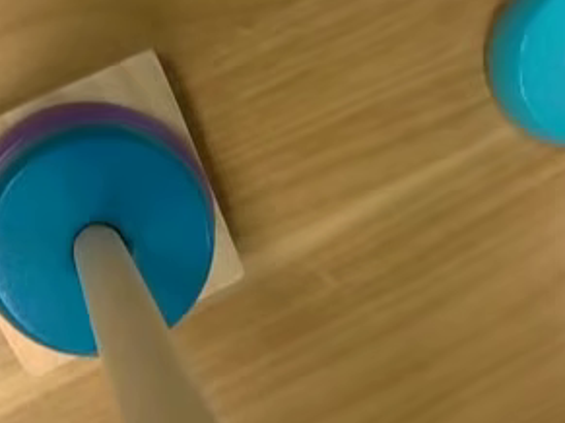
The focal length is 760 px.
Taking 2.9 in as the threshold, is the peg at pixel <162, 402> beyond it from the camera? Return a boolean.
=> True
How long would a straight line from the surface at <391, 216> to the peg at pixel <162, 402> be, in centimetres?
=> About 20.3 cm
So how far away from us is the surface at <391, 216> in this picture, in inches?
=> About 11.8 in
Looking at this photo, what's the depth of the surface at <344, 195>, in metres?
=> About 0.292 m
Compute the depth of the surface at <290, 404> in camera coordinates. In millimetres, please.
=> About 304 mm
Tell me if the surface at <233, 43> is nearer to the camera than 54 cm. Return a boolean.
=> True
